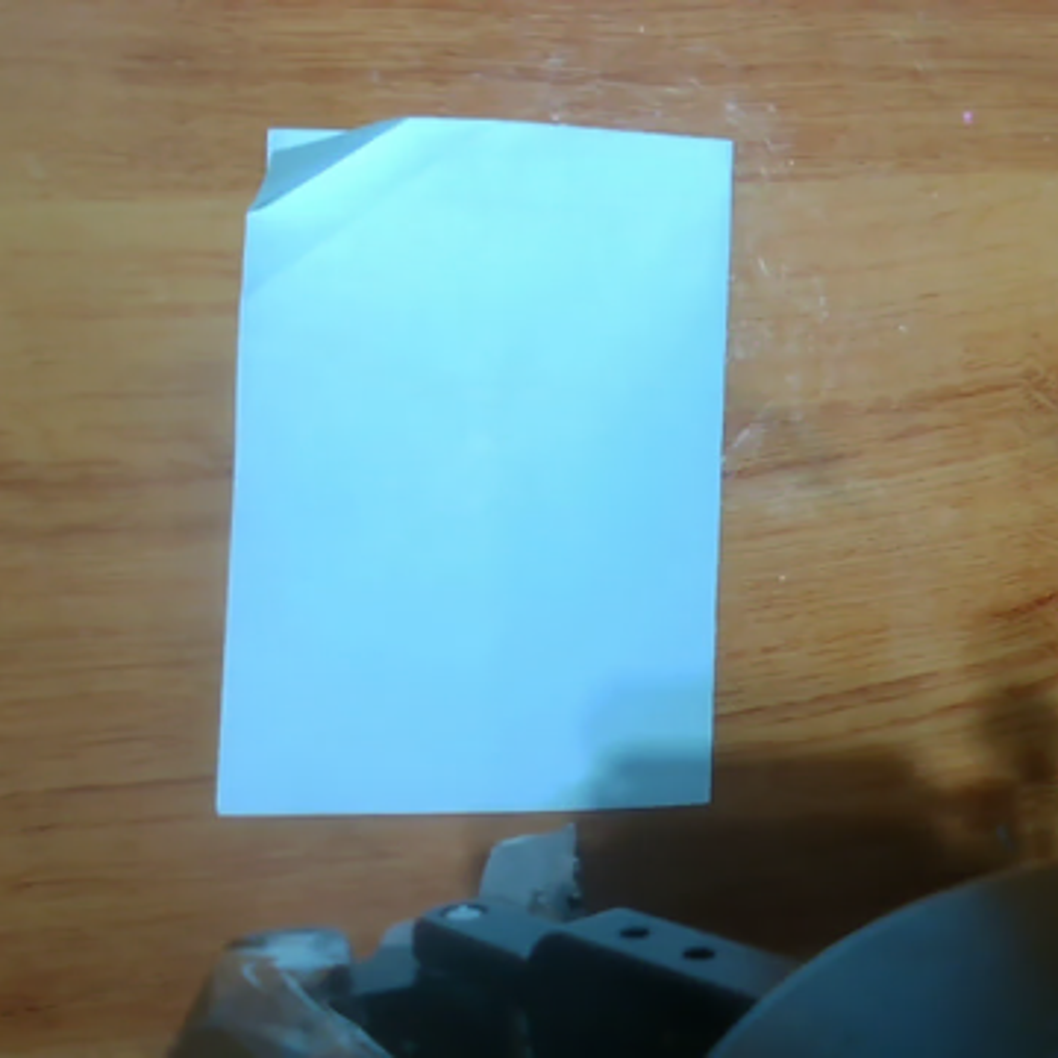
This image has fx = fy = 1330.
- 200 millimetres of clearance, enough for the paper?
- yes
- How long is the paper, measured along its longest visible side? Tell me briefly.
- Around 218 millimetres, longest side.
